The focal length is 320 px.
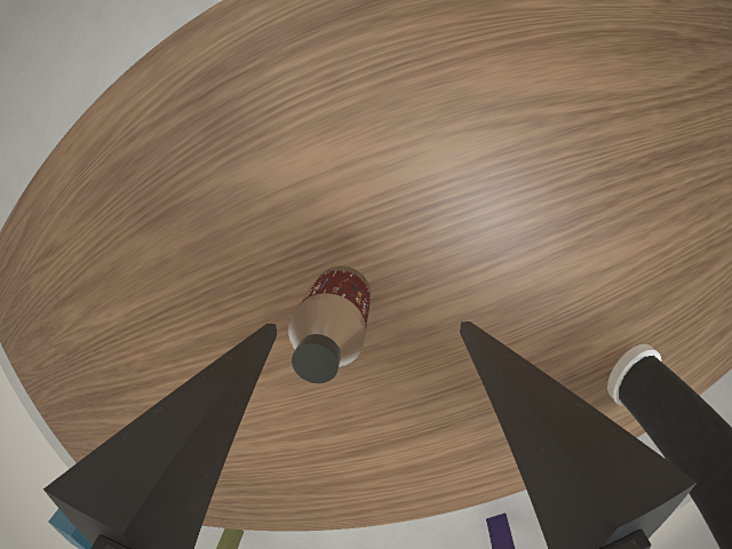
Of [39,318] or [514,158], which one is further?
[39,318]

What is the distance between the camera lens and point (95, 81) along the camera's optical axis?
1.019 m

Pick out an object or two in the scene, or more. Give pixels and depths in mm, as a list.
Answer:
- bottle (329, 324): 211 mm

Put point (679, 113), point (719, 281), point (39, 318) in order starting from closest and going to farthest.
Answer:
point (679, 113) → point (719, 281) → point (39, 318)

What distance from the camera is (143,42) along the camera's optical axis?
966mm

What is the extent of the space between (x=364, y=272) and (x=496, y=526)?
230.1cm

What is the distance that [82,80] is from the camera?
3.325 feet

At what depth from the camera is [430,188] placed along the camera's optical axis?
280mm

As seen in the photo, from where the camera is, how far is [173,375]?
0.370 metres

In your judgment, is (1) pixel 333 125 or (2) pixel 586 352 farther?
(2) pixel 586 352

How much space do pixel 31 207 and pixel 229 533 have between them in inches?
106.79

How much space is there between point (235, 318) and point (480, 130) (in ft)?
1.036

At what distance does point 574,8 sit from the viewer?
20.6cm

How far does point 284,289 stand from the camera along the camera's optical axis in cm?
31.9

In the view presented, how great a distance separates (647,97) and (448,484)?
571 mm

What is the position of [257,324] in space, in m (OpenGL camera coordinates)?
(-0.117, -0.054, -0.333)

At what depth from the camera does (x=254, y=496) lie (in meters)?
0.440

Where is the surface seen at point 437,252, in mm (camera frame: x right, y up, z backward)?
(67, 21, -297)
